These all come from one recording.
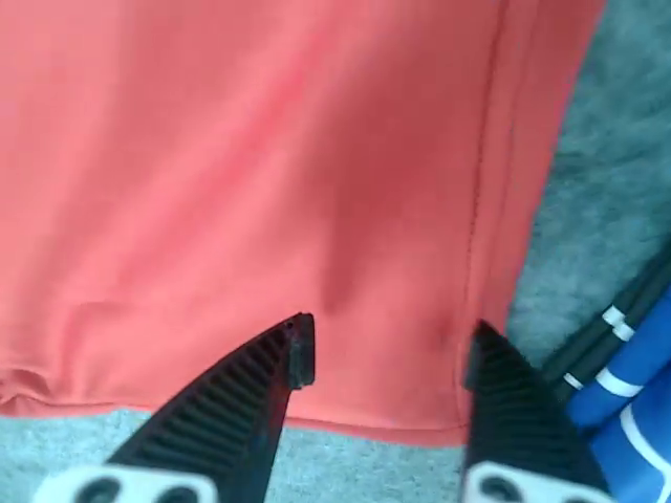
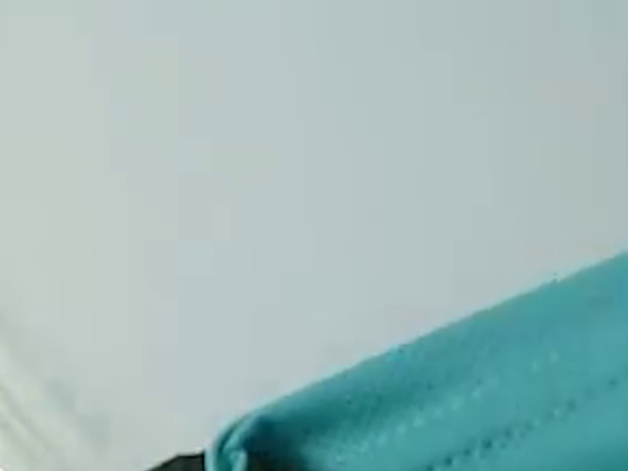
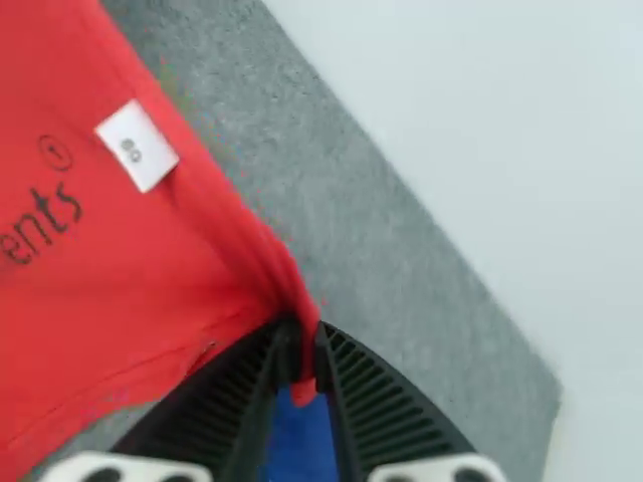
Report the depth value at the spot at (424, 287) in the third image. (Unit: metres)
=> 0.448 metres.
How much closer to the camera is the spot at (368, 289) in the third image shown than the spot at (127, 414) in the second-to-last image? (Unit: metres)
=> 0.191 metres.
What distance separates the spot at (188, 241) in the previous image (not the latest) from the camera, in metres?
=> 0.552 metres.
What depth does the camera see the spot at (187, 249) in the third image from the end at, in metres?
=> 0.134 metres.
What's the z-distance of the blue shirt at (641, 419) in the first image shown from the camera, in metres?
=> 0.125 metres.
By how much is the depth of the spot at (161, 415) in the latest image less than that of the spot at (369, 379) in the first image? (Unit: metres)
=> 0.070 metres.
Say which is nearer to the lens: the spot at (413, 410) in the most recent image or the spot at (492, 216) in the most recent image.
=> The spot at (413, 410) in the most recent image.
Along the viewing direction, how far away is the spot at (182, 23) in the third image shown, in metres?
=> 0.329 metres.
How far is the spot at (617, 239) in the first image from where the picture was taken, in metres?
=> 0.129 metres.
